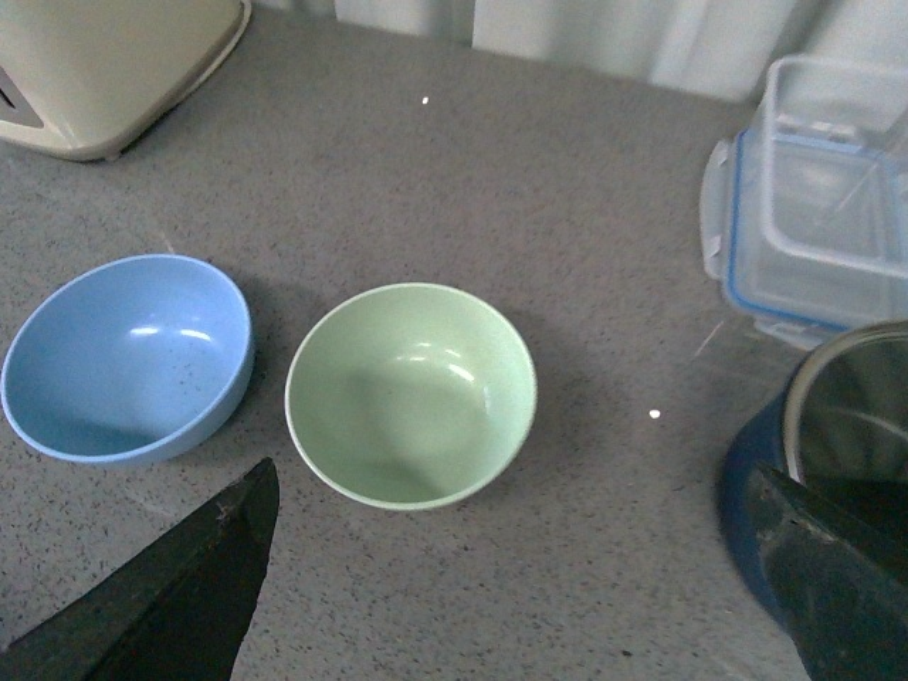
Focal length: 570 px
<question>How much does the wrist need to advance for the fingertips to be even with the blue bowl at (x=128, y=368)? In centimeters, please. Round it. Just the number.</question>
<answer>22</answer>
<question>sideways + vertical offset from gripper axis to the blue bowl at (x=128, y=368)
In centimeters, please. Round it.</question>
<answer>left: 21; down: 12</answer>
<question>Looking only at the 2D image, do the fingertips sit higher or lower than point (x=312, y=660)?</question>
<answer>higher</answer>
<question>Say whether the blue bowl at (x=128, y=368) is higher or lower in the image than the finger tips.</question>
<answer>higher</answer>
